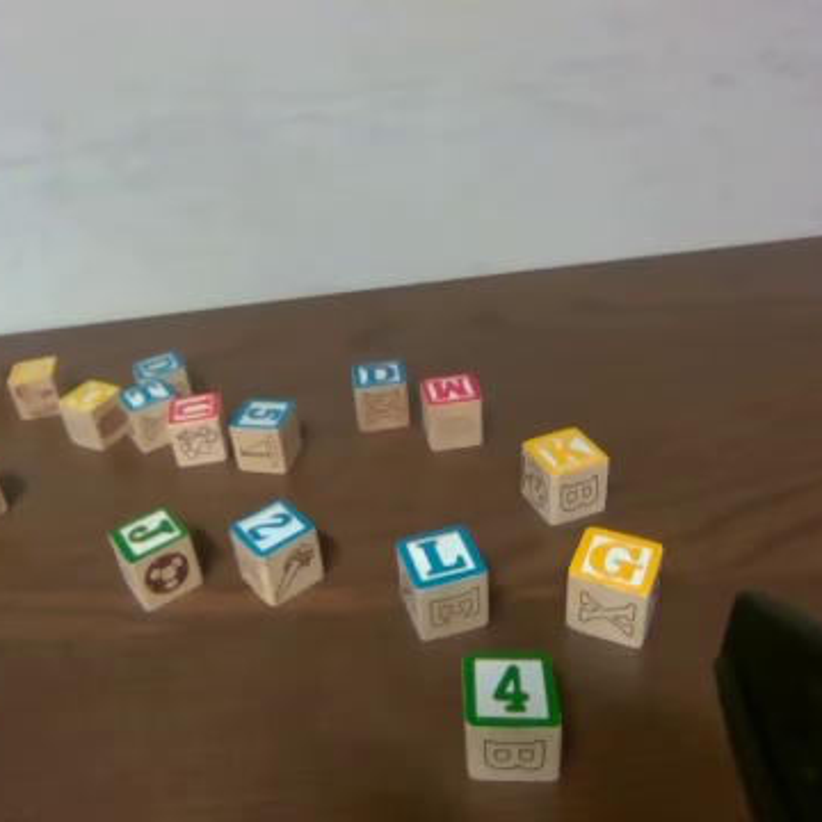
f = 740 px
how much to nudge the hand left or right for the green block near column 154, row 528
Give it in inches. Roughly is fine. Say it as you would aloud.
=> Left: three inches.
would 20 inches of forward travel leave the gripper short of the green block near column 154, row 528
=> No.
